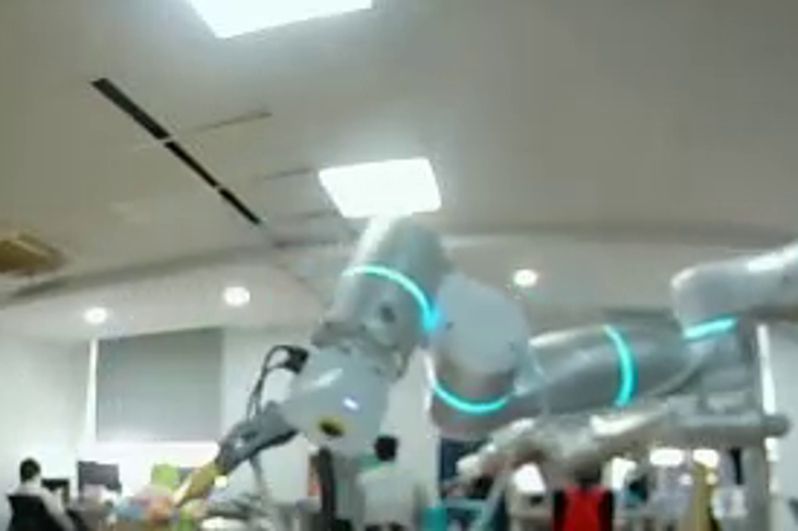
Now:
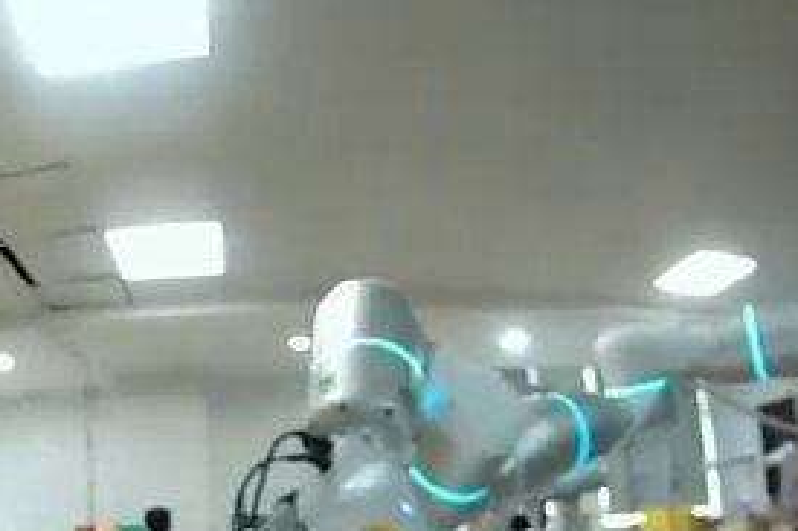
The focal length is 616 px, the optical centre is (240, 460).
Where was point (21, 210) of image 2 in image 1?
[234, 156]
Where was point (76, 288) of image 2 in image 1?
[300, 225]
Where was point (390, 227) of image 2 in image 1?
[592, 159]
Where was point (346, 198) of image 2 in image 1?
[543, 131]
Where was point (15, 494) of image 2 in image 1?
hidden
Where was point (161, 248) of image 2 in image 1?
[375, 185]
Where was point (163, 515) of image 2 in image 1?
[391, 443]
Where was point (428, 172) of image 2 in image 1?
[616, 103]
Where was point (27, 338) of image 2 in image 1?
[258, 273]
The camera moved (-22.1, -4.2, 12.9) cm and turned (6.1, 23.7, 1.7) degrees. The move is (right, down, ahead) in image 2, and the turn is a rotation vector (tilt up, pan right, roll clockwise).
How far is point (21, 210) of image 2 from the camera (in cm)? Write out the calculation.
Match in image 1: (234, 156)
Lens distortion: too large to triangulate
Estimated depth ≈ 266.8 cm
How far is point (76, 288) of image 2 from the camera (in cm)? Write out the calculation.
Match in image 1: (300, 225)
Lens distortion: too large to triangulate
Estimated depth ≈ 365.5 cm
